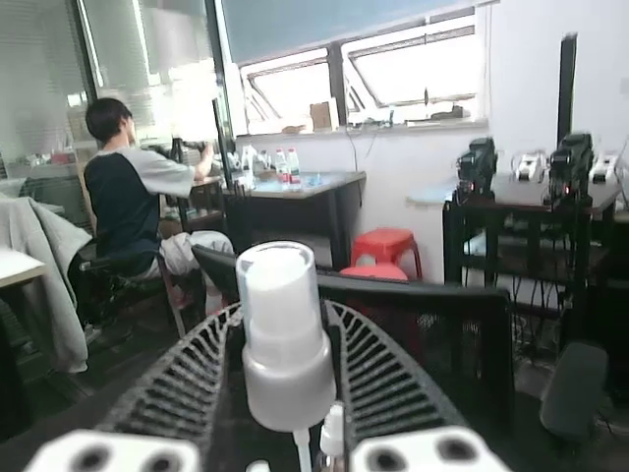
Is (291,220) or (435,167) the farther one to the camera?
(291,220)

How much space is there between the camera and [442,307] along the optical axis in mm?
461

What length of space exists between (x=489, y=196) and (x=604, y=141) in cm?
69.3

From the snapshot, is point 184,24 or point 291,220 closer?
point 291,220

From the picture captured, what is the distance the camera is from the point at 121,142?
177.1 centimetres

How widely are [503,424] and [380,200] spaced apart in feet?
5.621

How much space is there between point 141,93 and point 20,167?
762 mm

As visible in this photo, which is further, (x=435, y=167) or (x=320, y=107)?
(x=320, y=107)

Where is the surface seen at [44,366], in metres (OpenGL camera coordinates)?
(-1.059, -0.542, -1.791)

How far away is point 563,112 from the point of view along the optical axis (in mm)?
1248

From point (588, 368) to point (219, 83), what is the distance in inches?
102.87

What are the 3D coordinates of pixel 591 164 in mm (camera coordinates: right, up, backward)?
(666, 157, -1053)

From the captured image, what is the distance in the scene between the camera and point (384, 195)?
2.150 m

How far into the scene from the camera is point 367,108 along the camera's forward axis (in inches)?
87.30

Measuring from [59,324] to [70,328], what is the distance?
42 mm

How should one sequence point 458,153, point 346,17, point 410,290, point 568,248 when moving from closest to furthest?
point 410,290
point 568,248
point 458,153
point 346,17

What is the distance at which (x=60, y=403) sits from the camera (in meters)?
1.583

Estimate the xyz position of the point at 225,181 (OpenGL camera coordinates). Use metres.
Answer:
(-0.425, 0.254, -2.274)

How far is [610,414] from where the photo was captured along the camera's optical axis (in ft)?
4.197

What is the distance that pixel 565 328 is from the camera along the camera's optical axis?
113.5cm

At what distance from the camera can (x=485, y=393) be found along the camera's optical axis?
510 mm

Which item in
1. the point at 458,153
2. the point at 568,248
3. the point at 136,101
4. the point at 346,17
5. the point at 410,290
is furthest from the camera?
the point at 136,101

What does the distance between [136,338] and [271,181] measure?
96.5 cm
